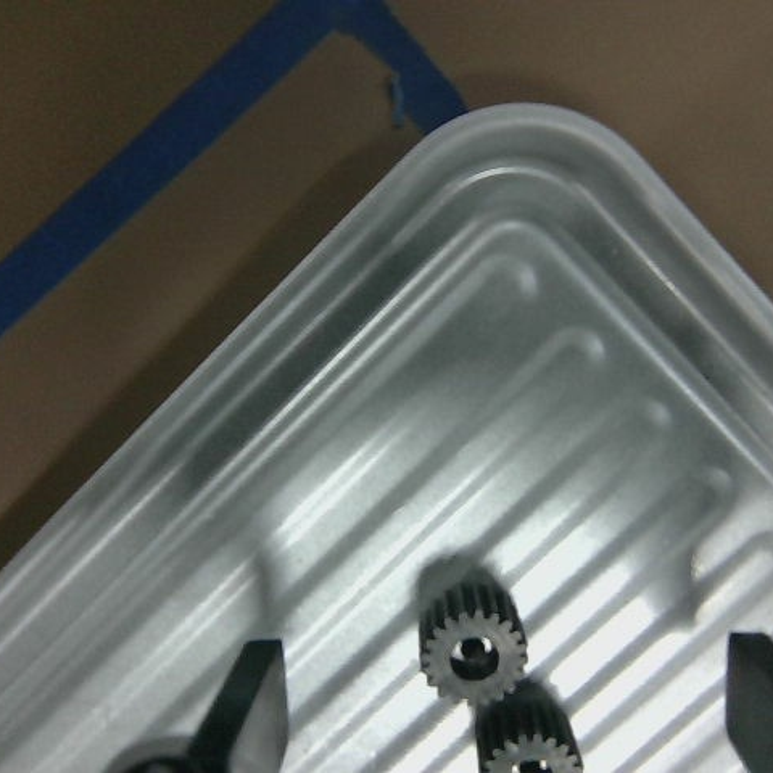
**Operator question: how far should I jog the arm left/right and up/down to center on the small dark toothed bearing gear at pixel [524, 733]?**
0.004 meters right, then 0.013 meters down

